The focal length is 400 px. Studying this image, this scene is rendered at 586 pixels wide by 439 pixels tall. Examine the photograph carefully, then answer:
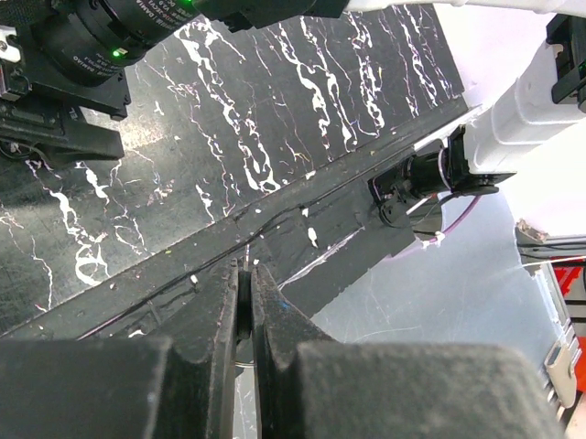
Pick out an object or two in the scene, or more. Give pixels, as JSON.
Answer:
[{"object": "key", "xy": [243, 303]}]

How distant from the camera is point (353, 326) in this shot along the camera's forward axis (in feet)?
1.71

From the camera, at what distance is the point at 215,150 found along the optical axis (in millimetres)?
429

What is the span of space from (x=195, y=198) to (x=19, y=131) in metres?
0.20

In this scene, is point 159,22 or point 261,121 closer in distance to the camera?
point 159,22

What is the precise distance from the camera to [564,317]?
902 mm

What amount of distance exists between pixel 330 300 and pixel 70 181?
0.33m

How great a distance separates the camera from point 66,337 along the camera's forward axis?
0.32 metres

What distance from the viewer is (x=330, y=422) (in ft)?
0.10

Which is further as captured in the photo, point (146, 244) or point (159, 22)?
point (146, 244)

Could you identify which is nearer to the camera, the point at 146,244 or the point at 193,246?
the point at 146,244

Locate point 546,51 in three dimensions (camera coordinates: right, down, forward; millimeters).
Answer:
(198, -132, 333)

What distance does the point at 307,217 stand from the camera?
50.2cm

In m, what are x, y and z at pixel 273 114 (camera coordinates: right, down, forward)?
(-0.025, -0.128, 0.486)

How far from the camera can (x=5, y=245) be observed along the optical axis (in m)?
0.30

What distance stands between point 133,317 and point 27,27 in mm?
250

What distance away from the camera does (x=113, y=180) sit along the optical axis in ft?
1.17

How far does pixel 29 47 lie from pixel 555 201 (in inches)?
33.97
